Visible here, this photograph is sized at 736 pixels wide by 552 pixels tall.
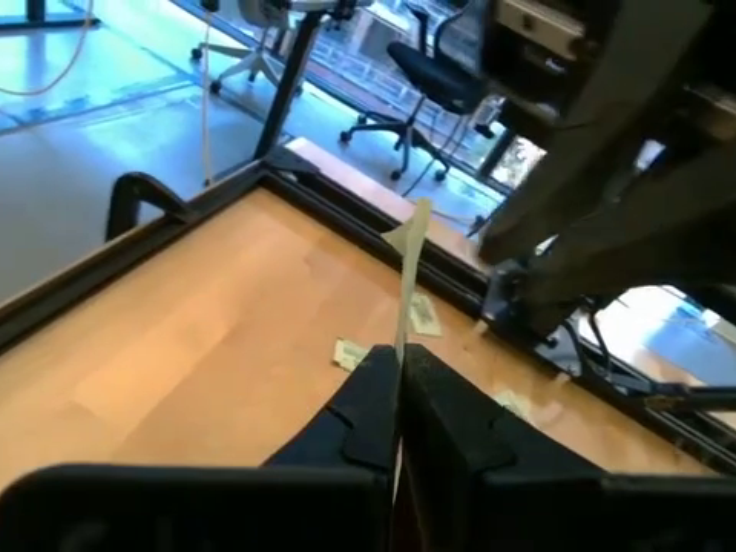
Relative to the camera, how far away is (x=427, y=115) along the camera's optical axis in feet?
10.047

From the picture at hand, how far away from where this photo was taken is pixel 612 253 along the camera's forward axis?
0.115 metres

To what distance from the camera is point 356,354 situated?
46.1cm

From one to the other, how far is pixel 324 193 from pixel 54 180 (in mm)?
1503

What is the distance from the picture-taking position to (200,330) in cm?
40.1

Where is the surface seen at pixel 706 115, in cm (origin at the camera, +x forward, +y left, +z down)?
(14.0, -9.1, -4.3)

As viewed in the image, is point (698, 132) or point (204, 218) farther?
point (204, 218)

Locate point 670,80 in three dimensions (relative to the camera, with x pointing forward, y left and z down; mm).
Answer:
(131, -76, -50)

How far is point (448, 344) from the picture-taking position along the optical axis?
533 millimetres

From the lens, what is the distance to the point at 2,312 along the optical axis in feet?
1.029

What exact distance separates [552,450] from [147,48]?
3.212 meters

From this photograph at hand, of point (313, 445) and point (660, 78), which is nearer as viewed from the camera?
point (313, 445)

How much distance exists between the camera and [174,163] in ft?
6.731

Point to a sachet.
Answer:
(411, 253)

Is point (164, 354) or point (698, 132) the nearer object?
point (698, 132)

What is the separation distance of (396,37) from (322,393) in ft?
10.182

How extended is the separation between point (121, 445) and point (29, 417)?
58mm

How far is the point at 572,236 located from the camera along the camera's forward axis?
0.116 meters
